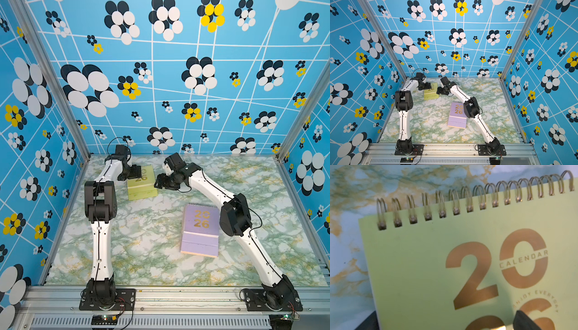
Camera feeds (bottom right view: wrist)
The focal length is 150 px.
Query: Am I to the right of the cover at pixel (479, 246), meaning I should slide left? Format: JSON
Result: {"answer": false}
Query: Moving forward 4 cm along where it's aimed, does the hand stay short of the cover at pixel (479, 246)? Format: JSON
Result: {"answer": false}
